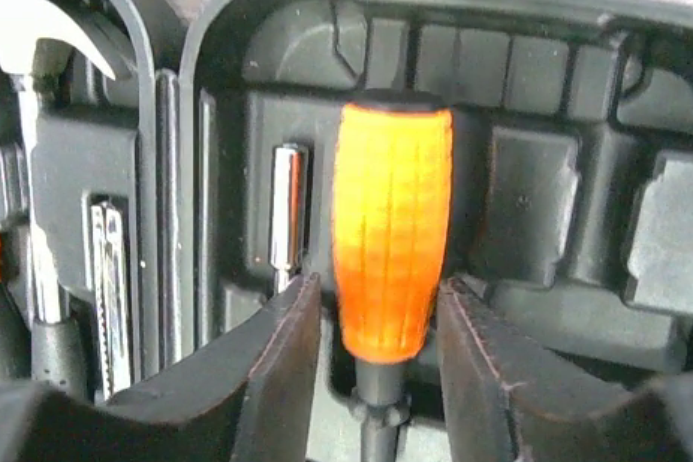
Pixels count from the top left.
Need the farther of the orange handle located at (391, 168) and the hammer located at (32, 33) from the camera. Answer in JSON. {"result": "hammer"}
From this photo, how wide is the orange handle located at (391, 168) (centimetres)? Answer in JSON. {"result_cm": 3}
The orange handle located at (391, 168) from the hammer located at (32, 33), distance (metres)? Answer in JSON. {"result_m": 0.11}
